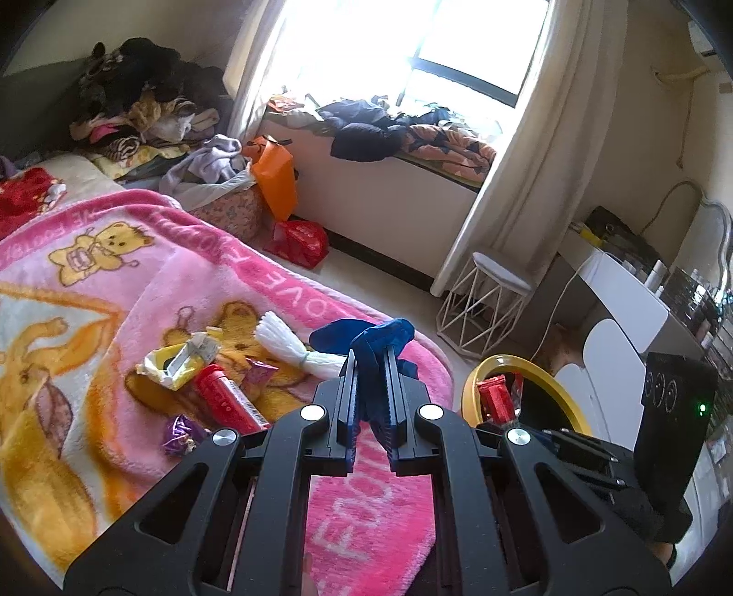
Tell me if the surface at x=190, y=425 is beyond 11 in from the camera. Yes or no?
No
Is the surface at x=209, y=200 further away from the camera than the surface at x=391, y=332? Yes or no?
Yes
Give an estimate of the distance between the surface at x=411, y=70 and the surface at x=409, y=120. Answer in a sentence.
That's roughly 33.1 in.
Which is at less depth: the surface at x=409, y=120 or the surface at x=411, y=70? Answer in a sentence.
The closer one is the surface at x=409, y=120.
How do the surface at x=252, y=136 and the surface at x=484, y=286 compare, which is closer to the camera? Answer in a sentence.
The surface at x=484, y=286 sits closer.
